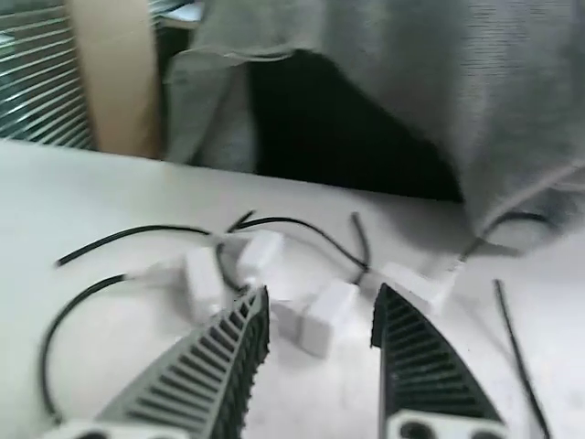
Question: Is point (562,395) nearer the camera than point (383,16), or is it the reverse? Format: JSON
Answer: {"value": "point (562,395)"}

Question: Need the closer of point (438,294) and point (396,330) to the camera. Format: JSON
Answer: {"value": "point (396,330)"}

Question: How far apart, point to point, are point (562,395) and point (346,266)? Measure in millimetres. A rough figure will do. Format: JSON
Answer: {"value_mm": 148}

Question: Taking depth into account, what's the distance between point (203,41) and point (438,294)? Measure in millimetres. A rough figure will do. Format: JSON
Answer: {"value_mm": 262}

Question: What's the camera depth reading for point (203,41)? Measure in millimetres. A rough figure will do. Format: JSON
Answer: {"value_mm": 337}

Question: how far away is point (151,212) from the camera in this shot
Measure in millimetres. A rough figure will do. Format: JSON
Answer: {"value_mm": 338}

